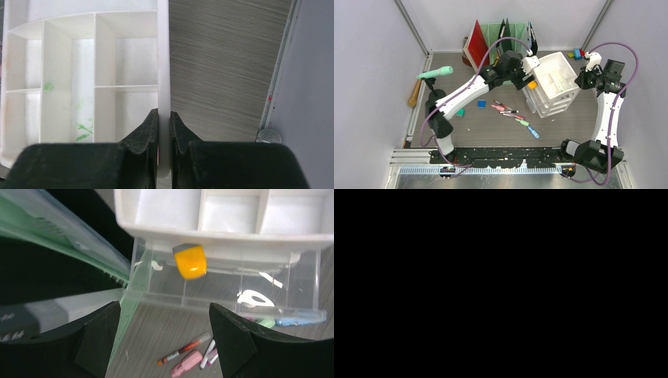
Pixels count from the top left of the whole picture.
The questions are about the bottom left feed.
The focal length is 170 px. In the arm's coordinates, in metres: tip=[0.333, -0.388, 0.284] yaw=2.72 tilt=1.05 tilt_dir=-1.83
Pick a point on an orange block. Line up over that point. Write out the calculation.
Orange block: at (190, 261)
Where the gripper would land: (195, 308)
Offset right in the picture ≈ 0.013 m (measured in the arm's xy plane; from this camera angle, the point appears left of the landing spot)
Offset up in the picture ≈ 0.065 m
Picture right, in the arm's axes = (cos(yaw), sin(yaw)) = (cos(2.72), sin(2.72)) = (-0.912, 0.409)
Picture up, in the arm's axes = (-sin(yaw), cos(yaw)) = (-0.409, -0.912)
Move = offset right · picture right + offset up · picture up = 0.013 · (-0.912, 0.409) + 0.065 · (-0.409, -0.912) = (-0.038, -0.054) m
New position = tip + move = (0.333, -0.388) + (-0.038, -0.054) = (0.295, -0.442) m
Distance to move = √((-0.038)² + (-0.054)²) = 0.066 m
Lined up already (within 0.02 m)? 0.066 ≥ 0.02, so no
